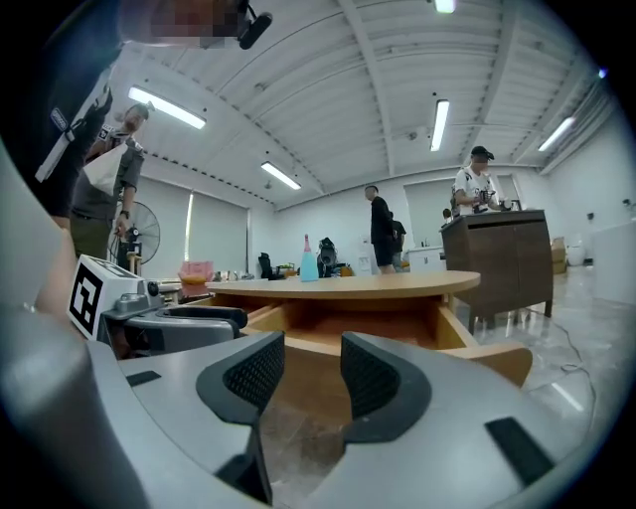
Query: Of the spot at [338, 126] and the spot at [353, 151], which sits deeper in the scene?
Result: spot at [353, 151]
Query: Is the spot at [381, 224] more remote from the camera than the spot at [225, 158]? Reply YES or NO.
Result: NO.
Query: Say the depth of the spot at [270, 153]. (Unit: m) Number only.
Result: 2.52
